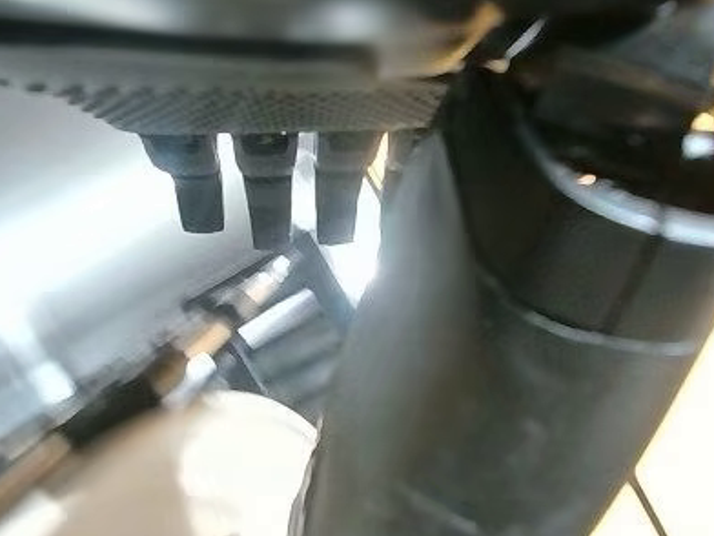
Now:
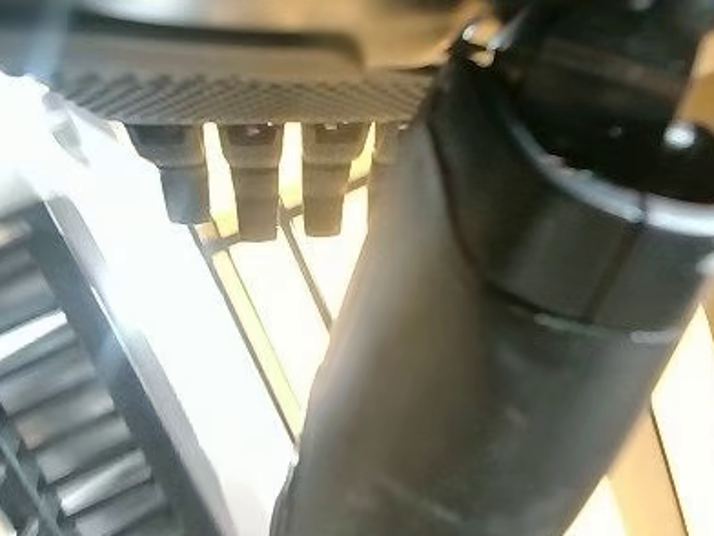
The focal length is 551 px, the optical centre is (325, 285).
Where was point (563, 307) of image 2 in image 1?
on the gripper
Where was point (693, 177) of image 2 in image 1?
on the gripper
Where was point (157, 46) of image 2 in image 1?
on the gripper
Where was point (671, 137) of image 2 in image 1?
on the gripper
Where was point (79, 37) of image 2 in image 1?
on the gripper
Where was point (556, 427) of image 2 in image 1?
on the gripper
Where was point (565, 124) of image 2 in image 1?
on the gripper
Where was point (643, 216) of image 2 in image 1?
on the gripper
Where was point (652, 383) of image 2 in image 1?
on the gripper
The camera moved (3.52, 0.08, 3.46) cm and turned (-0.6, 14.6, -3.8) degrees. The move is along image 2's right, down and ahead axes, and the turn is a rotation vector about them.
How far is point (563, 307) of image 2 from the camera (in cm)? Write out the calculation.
Same point in image 1: it moves with the camera, so can't triangulate
Depth ≈ 5.4 cm
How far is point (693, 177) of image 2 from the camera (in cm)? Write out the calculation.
Same point in image 1: it moves with the camera, so can't triangulate
Depth ≈ 5.6 cm
